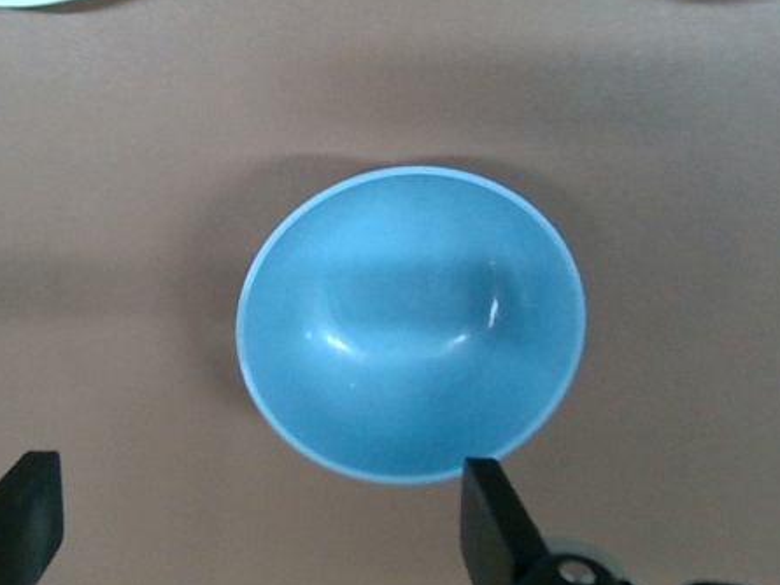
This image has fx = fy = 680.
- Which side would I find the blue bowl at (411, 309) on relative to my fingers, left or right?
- Horizontally, the blue bowl at (411, 309) is offset from the gripper to the right.
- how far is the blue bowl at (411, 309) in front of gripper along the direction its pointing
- Ignoring sideways offset, the blue bowl at (411, 309) is ahead of the fingertips along the approach axis by 6.2 inches.
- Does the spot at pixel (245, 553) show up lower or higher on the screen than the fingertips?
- The spot at pixel (245, 553) is lower in the shot.
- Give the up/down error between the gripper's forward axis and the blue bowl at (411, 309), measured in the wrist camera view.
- The vertical component of the blue bowl at (411, 309)'s offset from the gripper axis, in the wrist image, is 0.6 inches up.
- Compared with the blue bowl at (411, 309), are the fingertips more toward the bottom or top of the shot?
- The fingertips are closer to the bottom edge than the blue bowl at (411, 309).
